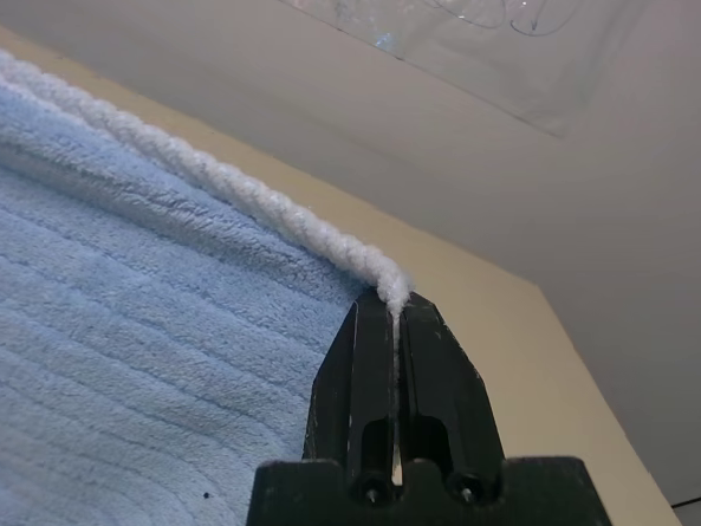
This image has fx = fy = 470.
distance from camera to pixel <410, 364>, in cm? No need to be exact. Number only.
9
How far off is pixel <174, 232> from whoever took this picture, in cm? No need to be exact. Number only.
14
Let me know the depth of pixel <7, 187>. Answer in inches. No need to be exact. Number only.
6
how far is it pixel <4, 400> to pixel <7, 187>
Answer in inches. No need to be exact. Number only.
3
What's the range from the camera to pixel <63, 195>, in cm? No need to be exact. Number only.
14
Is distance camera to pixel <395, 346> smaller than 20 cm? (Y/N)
Y.
